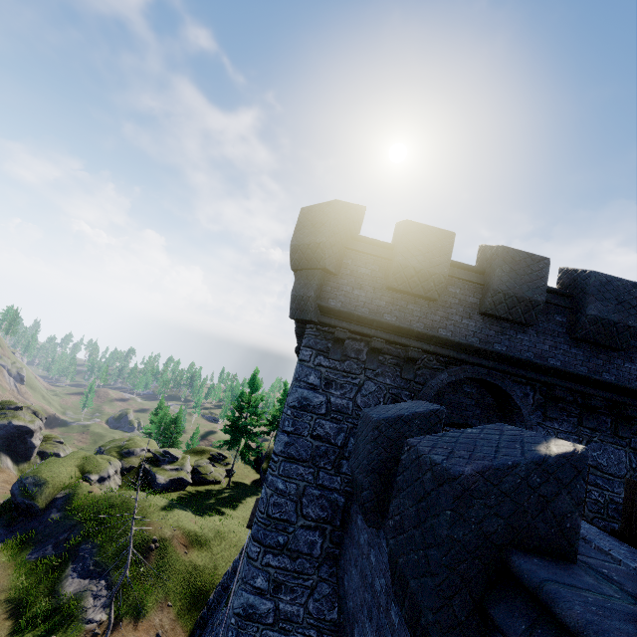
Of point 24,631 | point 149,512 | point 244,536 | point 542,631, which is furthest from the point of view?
point 244,536

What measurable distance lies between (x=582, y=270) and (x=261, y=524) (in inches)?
422

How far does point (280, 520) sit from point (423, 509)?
5.99 metres

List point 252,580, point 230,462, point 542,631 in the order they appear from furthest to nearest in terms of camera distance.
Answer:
point 230,462 → point 252,580 → point 542,631

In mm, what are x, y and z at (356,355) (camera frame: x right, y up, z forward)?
(1034, -1007, 8594)

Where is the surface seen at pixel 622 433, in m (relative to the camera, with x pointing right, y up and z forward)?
(8.08, -3.05, 8.46)

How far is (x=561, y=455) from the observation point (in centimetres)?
291

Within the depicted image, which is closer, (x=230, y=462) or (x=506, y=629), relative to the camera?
(x=506, y=629)

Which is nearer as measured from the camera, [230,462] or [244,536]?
[244,536]

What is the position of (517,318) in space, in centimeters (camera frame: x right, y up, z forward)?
(509, 1, 816)

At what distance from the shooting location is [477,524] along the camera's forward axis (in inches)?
109

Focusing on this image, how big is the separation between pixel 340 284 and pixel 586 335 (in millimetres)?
6465

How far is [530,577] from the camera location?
7.89ft

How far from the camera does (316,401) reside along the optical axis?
8.36 meters

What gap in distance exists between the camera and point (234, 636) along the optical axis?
7508 millimetres

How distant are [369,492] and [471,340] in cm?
481

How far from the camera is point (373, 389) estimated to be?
8477 millimetres

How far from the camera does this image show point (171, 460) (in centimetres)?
3247

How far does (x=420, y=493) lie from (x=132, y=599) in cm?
1998

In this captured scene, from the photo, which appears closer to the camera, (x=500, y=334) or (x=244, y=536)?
(x=500, y=334)

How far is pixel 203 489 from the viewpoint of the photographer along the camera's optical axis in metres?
31.6

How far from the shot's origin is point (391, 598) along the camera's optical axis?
4457mm

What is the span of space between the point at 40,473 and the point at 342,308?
28.0 m
